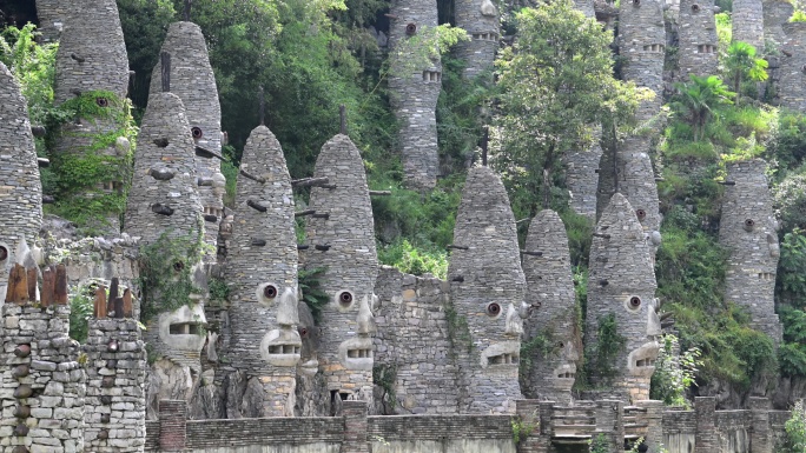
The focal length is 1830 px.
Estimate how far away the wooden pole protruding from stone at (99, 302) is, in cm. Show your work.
Endpoints: (100, 286), (100, 318)
Physical size ≈ 38.4 cm
Size in pixels = 318 − 286 = 32 px
Distance = focal length × physical size / size in pixels = 1830 × 38.4 / 32 = 2196.0 cm
